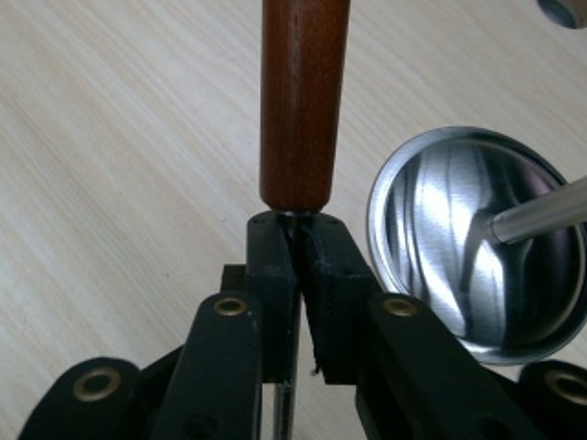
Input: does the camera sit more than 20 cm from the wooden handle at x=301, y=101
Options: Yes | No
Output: No
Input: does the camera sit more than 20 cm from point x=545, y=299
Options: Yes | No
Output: Yes
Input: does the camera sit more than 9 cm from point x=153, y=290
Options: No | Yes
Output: Yes
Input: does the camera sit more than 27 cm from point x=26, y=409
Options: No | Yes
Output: No
